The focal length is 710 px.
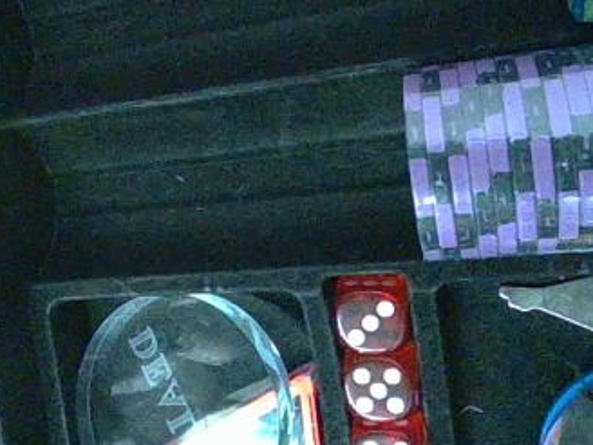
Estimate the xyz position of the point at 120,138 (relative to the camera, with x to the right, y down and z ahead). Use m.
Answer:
(-0.045, -0.022, 0.178)

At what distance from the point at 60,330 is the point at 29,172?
0.043 metres

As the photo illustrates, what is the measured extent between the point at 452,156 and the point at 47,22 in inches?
4.52

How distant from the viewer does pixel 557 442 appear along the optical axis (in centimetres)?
9.9

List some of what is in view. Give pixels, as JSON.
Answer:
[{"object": "clear dealer disc", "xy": [172, 391]}]

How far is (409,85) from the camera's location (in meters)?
0.141

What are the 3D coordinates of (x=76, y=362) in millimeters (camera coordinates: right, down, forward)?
(-59, 37, 186)

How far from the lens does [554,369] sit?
0.170 meters

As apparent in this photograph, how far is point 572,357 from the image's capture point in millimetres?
169

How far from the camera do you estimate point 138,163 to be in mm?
183

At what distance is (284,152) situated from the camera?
0.575ft

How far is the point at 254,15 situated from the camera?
0.172m

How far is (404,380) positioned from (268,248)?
42 mm

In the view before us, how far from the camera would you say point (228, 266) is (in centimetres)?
17.3

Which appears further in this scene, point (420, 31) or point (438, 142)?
point (420, 31)

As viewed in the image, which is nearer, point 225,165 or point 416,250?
point 416,250

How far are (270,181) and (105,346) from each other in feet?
0.203
